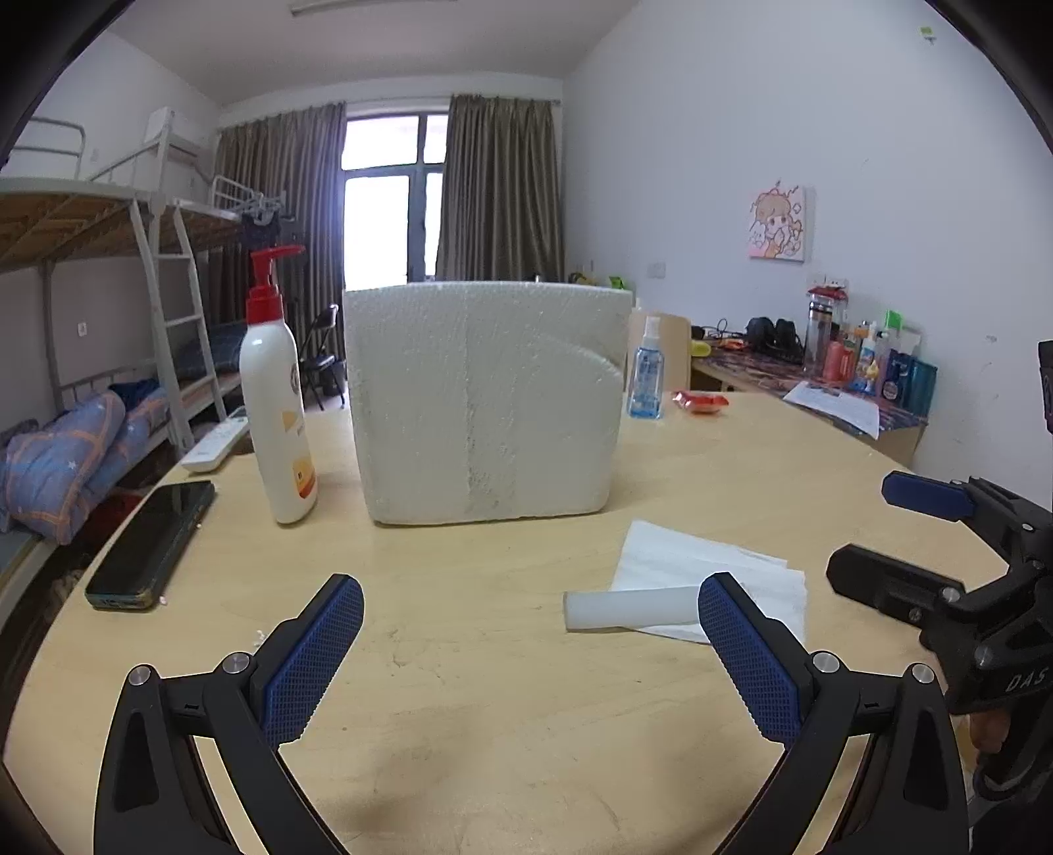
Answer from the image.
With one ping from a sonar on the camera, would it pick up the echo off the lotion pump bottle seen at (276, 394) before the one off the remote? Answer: yes
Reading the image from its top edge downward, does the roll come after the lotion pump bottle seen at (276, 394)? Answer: yes
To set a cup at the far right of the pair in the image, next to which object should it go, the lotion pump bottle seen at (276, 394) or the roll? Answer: the roll
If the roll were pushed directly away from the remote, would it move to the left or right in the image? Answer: right
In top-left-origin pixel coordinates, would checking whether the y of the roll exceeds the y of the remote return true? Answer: yes
